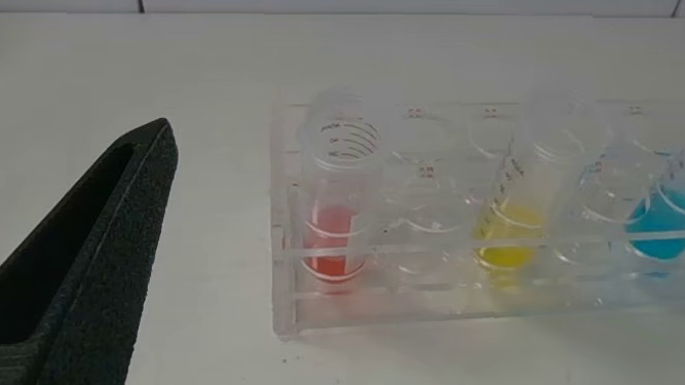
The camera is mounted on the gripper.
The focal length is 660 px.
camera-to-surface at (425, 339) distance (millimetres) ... 304
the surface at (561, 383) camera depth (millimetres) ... 290
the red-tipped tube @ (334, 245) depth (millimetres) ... 273
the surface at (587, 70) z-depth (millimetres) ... 447
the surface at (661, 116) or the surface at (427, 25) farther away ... surface at (427, 25)
